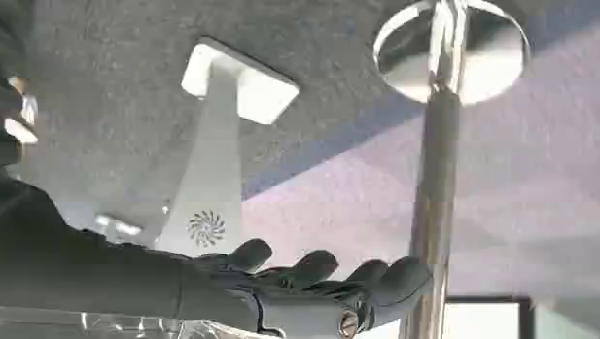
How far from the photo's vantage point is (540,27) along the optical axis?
3.050ft

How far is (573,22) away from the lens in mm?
899

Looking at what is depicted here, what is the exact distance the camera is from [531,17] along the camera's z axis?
3.009 ft

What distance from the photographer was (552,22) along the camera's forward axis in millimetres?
912

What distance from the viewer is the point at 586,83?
1028 millimetres
